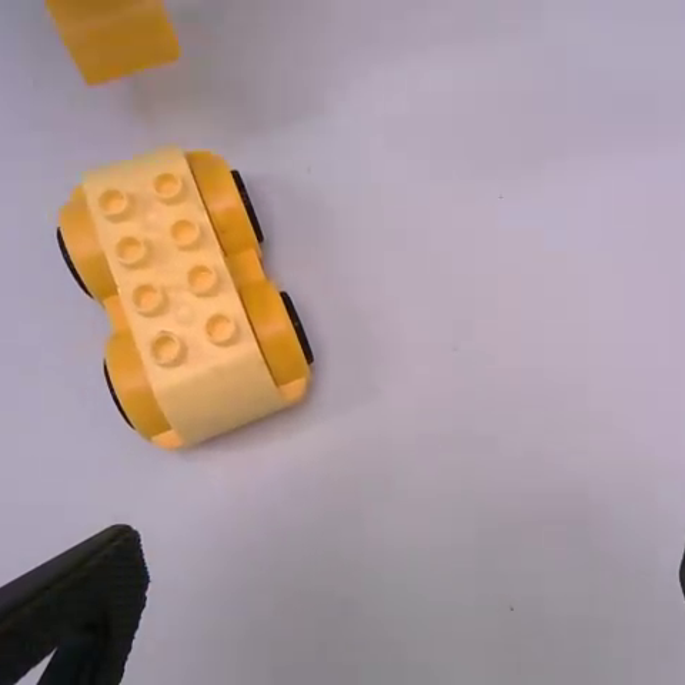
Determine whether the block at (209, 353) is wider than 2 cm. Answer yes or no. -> Yes.
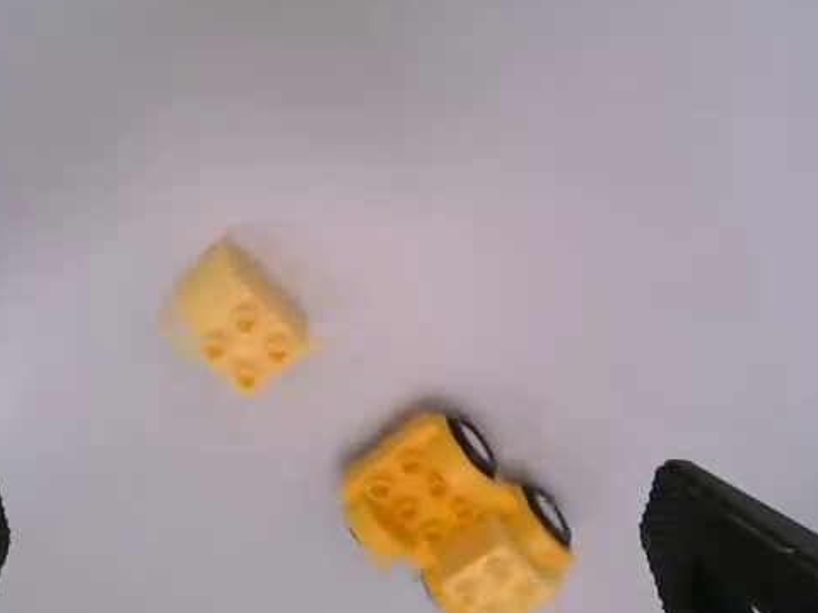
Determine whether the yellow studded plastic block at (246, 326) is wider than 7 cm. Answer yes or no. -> No.
